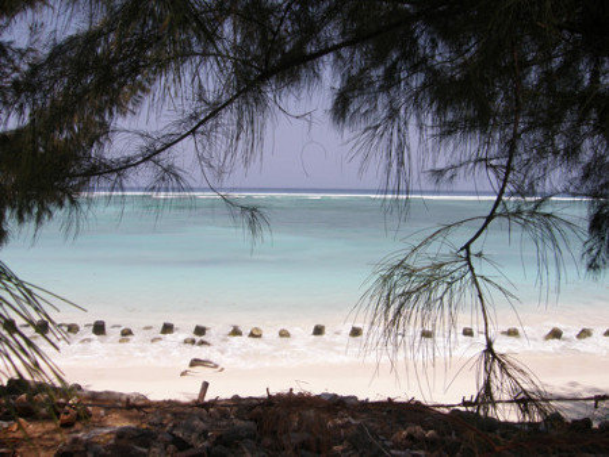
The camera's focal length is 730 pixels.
The rock seen at [136, 437] lies at roughly 4.42m from the camera.
